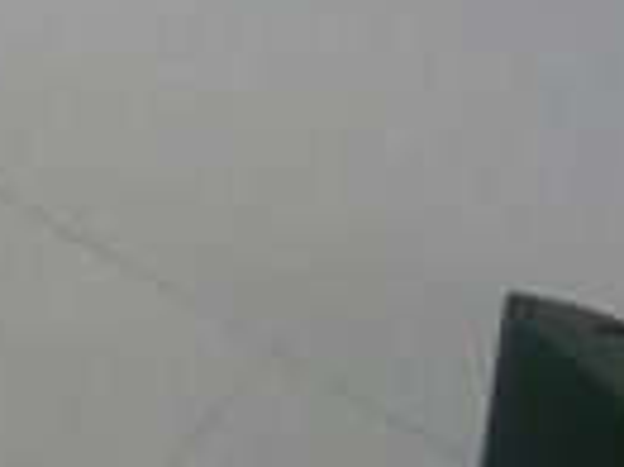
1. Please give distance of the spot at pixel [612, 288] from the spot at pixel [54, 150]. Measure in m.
about 0.116 metres
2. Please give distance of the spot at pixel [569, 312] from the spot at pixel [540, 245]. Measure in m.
about 0.110 metres
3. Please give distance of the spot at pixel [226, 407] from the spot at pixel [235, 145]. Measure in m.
about 0.068 metres
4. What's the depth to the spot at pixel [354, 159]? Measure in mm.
about 227 millimetres
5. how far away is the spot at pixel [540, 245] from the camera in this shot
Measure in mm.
about 211 millimetres
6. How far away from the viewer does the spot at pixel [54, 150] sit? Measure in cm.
about 22.6 centimetres
